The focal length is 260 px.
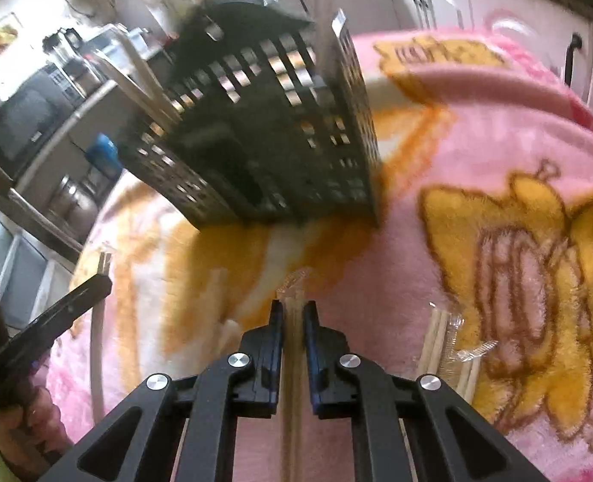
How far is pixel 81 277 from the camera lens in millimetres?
321

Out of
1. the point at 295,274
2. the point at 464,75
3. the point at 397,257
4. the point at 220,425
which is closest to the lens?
the point at 220,425

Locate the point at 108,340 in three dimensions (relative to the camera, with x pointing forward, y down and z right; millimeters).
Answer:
(219, 109, -205)

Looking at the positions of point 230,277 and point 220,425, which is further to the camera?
point 230,277

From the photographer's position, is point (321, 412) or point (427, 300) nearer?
point (321, 412)

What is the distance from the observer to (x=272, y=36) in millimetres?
133

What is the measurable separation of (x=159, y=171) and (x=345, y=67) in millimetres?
151

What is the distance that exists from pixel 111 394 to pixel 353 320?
246mm

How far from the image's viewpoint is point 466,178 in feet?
0.529

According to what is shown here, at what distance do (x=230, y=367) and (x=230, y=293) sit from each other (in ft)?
0.401

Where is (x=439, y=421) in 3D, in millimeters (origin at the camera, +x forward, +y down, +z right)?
(47, 46, 36)

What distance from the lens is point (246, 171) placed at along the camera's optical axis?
0.525 ft

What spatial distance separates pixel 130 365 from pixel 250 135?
0.224 meters

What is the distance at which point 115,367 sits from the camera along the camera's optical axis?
0.643 ft

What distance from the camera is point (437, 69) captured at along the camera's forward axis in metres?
0.213

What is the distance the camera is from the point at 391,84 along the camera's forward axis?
0.763 feet

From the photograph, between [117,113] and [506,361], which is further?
[117,113]

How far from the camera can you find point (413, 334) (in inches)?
5.05

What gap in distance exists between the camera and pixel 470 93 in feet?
0.655

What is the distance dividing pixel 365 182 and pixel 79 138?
1532 mm

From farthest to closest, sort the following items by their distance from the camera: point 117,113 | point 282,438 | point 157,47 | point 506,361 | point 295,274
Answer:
point 117,113, point 157,47, point 295,274, point 282,438, point 506,361

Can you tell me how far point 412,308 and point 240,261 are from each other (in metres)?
0.130

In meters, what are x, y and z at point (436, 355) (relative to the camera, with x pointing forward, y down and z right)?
(0.116, 0.060, 0.074)
